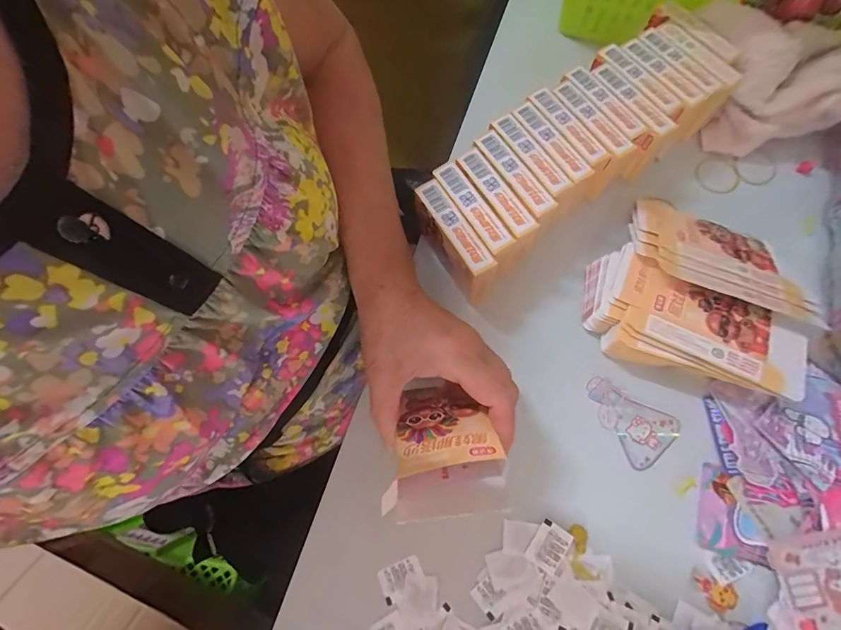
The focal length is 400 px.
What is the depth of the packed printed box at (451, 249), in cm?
33.9
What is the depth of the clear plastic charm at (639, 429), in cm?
32.5
